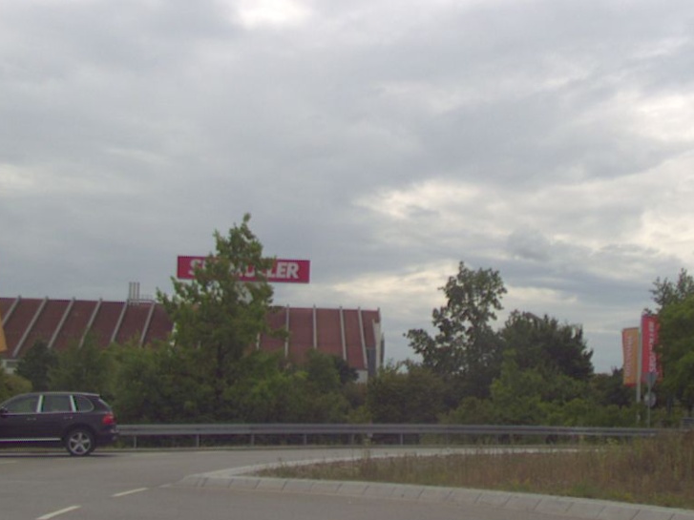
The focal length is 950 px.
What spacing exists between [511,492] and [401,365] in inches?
1536

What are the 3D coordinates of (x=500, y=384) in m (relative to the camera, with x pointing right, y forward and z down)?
(8.23, 50.88, 6.51)

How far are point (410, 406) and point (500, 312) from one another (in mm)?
8127

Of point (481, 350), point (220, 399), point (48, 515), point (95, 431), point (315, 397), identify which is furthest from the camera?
point (481, 350)

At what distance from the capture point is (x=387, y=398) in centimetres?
4903

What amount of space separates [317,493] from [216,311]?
2601cm

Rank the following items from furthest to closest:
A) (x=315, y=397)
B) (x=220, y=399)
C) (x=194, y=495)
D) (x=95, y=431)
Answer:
(x=315, y=397), (x=220, y=399), (x=95, y=431), (x=194, y=495)

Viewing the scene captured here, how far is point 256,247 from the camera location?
4205 centimetres

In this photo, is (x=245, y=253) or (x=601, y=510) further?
(x=245, y=253)

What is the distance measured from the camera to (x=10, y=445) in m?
24.6

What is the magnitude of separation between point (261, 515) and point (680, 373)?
174 ft

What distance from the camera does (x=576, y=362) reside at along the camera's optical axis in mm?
77051

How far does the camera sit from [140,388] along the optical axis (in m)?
41.6

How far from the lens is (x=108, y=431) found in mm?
25293

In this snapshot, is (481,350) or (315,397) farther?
(481,350)

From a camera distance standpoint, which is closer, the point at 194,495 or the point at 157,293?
the point at 194,495

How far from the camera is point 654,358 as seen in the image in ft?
206

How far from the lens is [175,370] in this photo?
39.4 metres

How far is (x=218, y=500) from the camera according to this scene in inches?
551

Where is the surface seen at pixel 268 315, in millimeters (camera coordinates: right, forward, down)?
(-3523, 42477, 2415)

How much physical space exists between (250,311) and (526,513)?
28088 mm

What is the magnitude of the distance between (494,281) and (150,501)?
3968 cm

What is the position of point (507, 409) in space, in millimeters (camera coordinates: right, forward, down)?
(7216, 42671, 6606)
